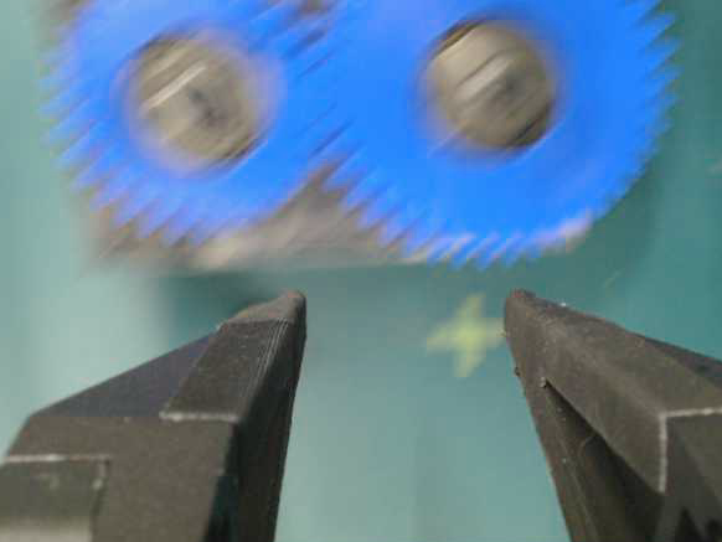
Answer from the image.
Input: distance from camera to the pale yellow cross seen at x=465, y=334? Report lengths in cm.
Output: approximately 29 cm
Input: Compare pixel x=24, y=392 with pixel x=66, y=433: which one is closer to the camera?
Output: pixel x=66, y=433
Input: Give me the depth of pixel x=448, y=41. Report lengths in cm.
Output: approximately 19 cm
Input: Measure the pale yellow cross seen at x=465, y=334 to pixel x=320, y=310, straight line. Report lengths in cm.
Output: approximately 5 cm
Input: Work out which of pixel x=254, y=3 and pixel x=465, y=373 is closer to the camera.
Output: pixel x=254, y=3
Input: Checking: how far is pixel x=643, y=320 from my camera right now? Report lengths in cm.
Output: approximately 29 cm
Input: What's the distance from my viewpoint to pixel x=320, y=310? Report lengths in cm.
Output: approximately 28 cm
